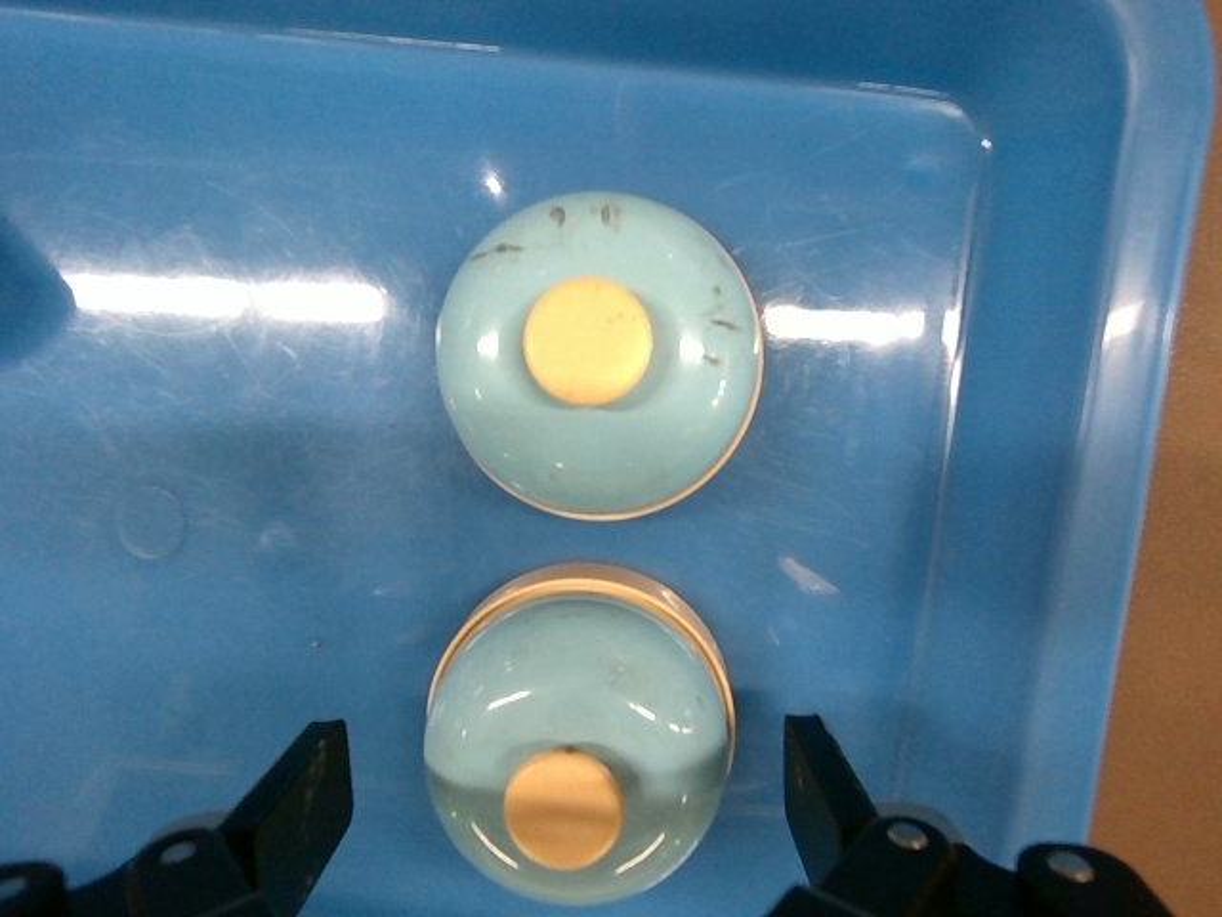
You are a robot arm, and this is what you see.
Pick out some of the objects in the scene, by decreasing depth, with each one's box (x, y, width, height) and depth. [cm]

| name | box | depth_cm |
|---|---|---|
| blue plastic tray | [0, 0, 1212, 915] | 16.3 |
| teal lid | [424, 565, 311, 339] | 12.4 |
| teal lid | [437, 193, 327, 327] | 11.4 |

